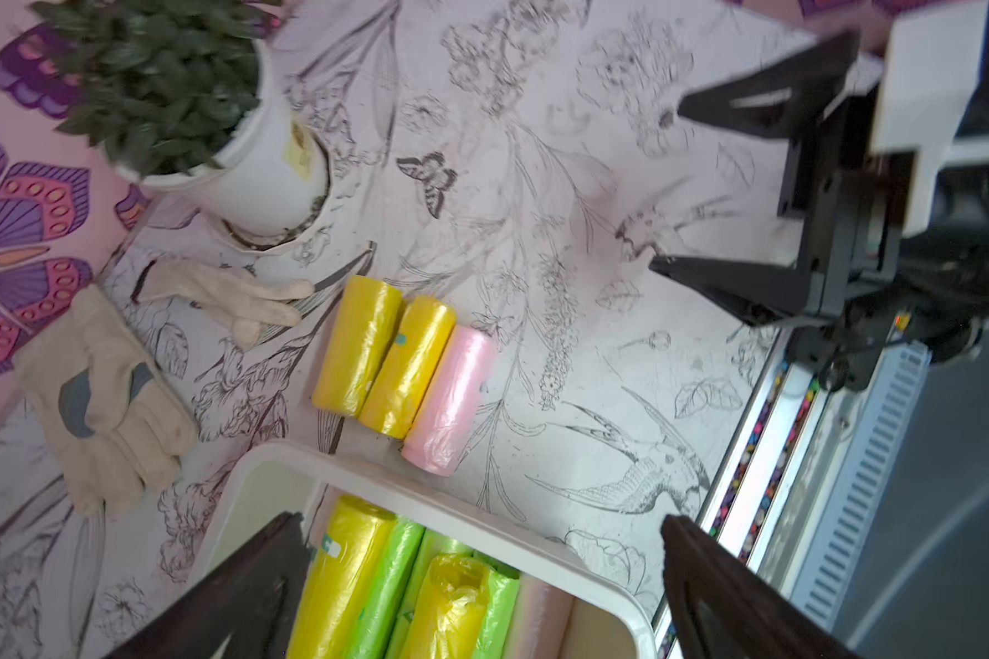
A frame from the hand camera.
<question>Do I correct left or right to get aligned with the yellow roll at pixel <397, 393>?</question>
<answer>left</answer>
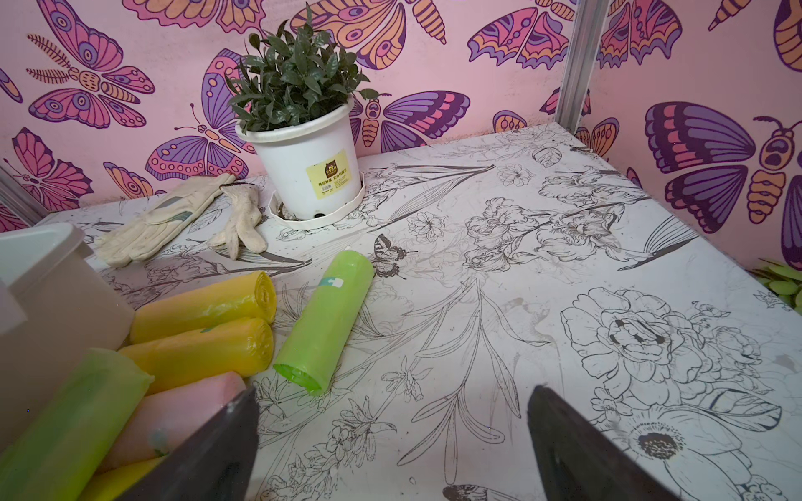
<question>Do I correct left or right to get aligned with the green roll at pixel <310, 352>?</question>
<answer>left</answer>
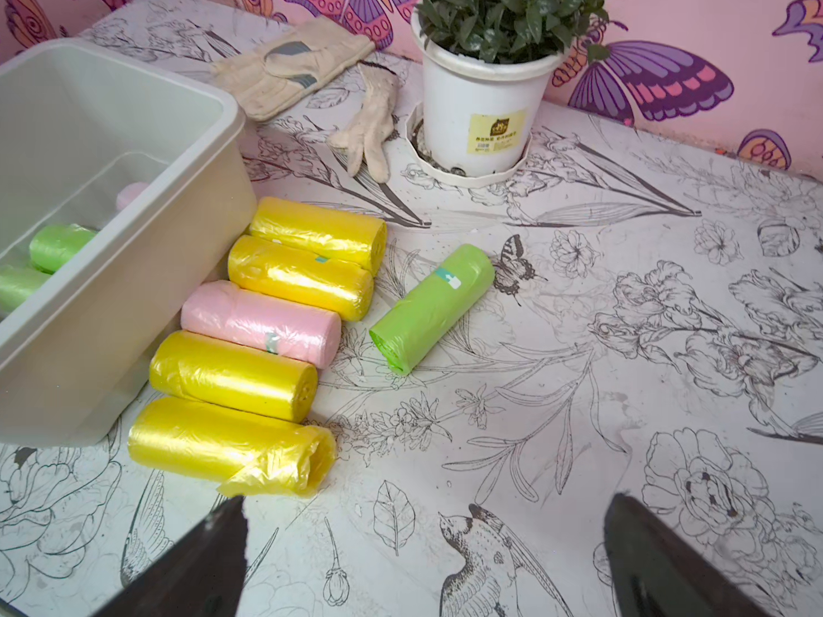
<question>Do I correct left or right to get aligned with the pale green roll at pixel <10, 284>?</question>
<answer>left</answer>
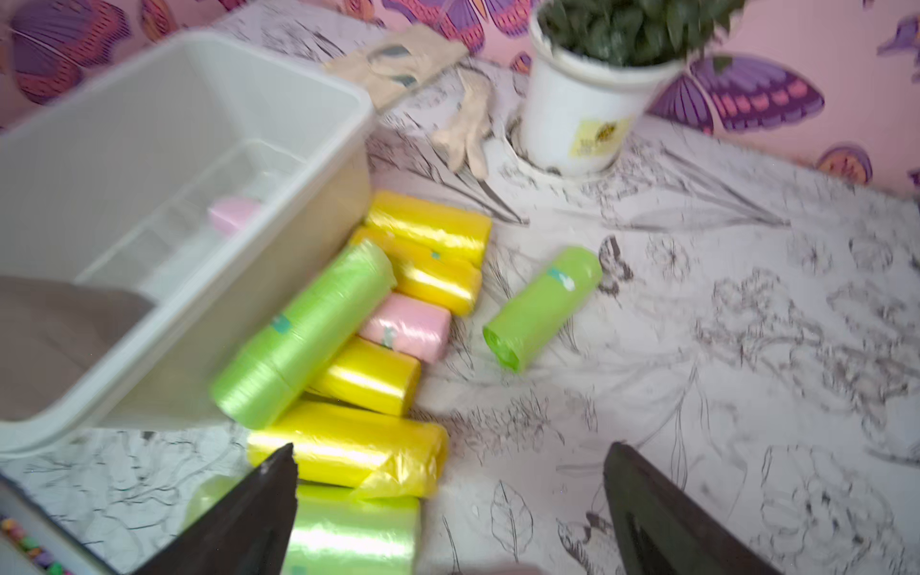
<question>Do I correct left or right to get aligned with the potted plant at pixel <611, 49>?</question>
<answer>right</answer>
